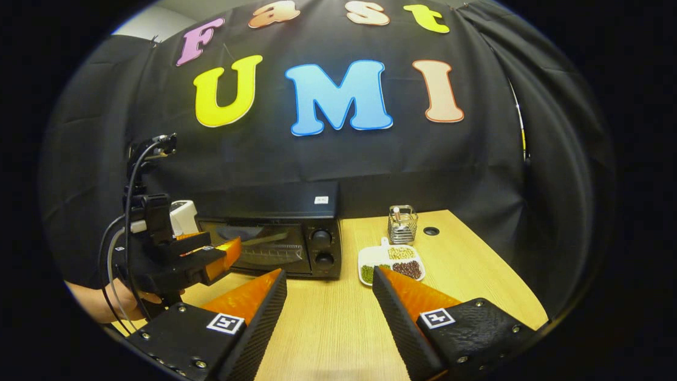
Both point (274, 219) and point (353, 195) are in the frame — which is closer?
point (274, 219)

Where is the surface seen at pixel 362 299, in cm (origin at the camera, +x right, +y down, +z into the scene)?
(5.4, 25.6, 34.4)

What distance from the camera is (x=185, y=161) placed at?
0.612 m

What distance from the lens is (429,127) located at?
1.997 feet

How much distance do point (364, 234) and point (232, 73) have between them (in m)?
0.822

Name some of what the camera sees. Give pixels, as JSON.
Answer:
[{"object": "small glass holder", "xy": [402, 223]}]

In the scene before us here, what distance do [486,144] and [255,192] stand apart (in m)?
0.889

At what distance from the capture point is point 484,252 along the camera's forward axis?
1.374 ft

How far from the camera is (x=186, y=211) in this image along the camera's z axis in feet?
1.613

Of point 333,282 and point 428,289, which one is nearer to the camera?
point 428,289

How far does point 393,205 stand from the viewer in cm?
70.5

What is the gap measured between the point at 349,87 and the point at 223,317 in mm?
680

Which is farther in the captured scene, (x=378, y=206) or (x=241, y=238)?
(x=378, y=206)

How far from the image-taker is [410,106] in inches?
23.12

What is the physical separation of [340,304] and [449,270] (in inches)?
10.87

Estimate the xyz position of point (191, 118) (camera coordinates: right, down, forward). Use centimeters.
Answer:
(-58.3, -33.4, 56.5)

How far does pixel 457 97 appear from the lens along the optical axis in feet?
1.872

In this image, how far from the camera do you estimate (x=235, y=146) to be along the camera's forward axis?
618mm
